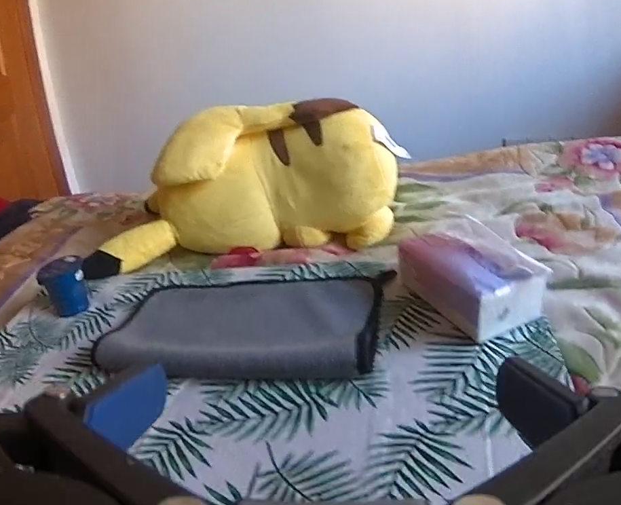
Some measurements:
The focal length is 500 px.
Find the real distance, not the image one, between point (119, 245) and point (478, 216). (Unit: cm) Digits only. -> 55.2
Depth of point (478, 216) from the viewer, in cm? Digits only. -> 76.1
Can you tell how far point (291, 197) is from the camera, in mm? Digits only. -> 721
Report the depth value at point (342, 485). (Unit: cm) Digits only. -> 32.5
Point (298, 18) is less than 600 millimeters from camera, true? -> no
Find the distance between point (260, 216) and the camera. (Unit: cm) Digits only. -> 72.7
